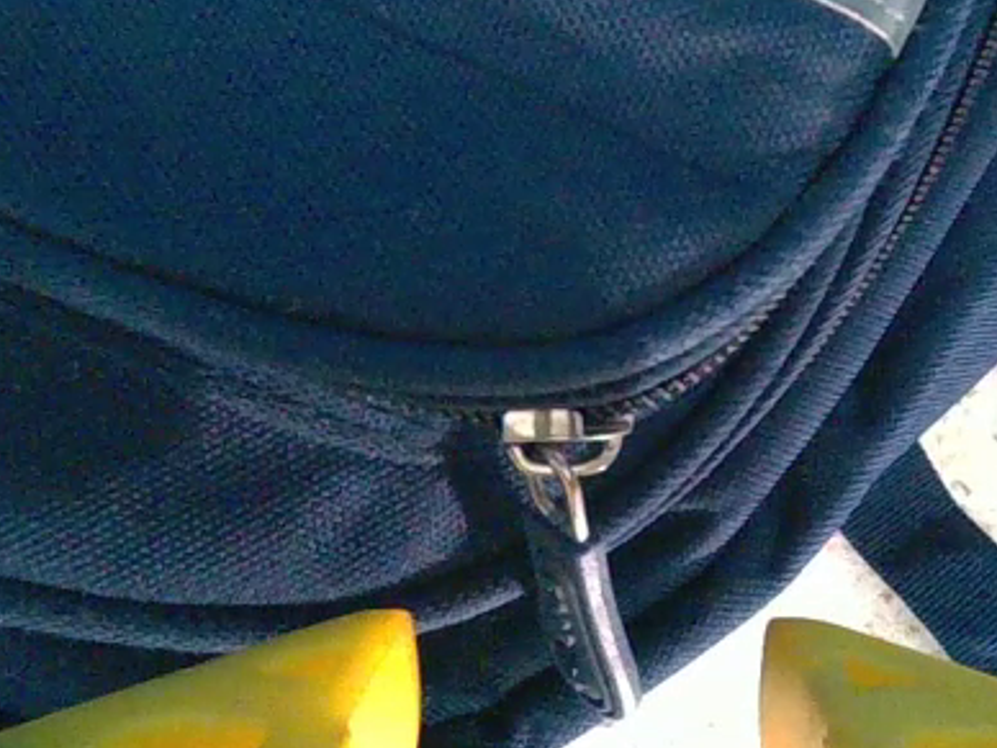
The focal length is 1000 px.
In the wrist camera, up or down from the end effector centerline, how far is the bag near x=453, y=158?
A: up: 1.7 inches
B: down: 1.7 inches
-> A: up: 1.7 inches
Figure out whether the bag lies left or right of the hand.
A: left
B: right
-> A: left
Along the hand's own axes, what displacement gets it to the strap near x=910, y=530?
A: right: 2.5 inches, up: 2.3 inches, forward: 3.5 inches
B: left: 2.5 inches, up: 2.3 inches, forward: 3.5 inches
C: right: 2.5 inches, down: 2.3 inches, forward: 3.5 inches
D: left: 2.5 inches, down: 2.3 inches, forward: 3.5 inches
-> C: right: 2.5 inches, down: 2.3 inches, forward: 3.5 inches
